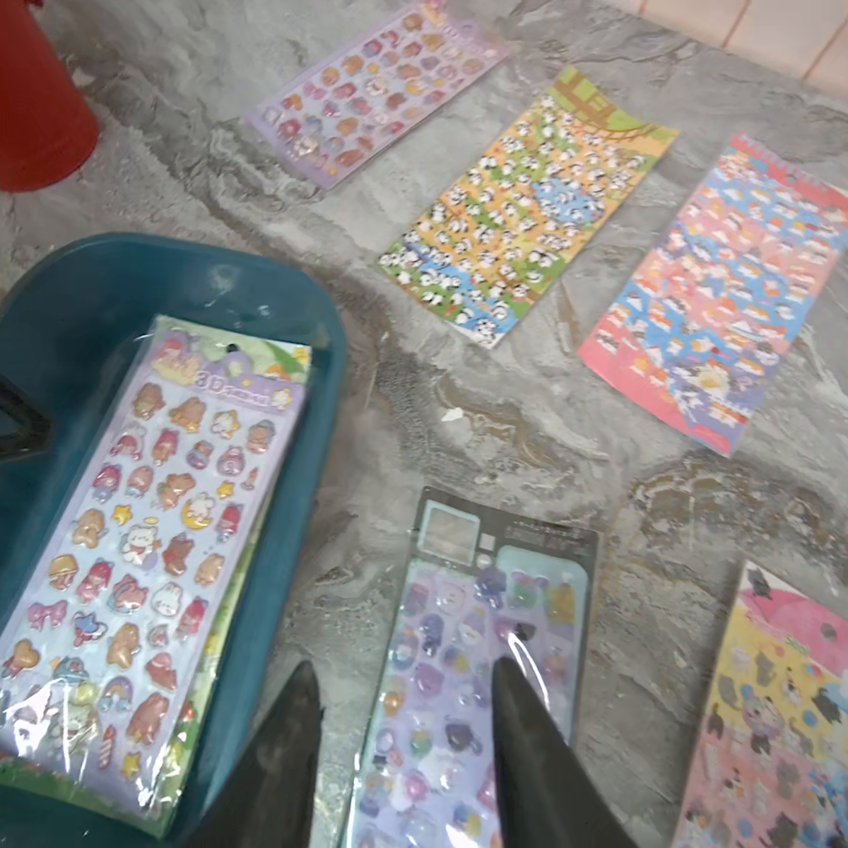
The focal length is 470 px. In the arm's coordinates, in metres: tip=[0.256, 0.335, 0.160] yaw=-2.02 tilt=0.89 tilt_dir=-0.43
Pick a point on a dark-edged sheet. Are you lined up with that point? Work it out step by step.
Dark-edged sheet: pixel (492, 572)
Where the gripper would land if lowered straight down: (419, 665)
Gap right in the image ≈ 0.037 m
Gap up in the image ≈ 0.040 m
Image right, in the arm's axes = (cos(yaw), sin(yaw)) = (cos(-2.02), sin(-2.02)) = (-0.434, -0.901)
Image up, in the arm's axes = (-sin(yaw), cos(yaw)) = (0.901, -0.434)
Move = gap right × image right + gap up × image up = 0.037 × (-0.434, -0.901) + 0.040 × (0.901, -0.434) = (0.020, -0.051) m
New position = tip + move = (0.256, 0.335) + (0.020, -0.051) = (0.276, 0.284) m
Length of the move = √(0.020² + (-0.051)²) = 0.055 m
Lined up (within 0.02 m)? 0.055 ≥ 0.02, so no
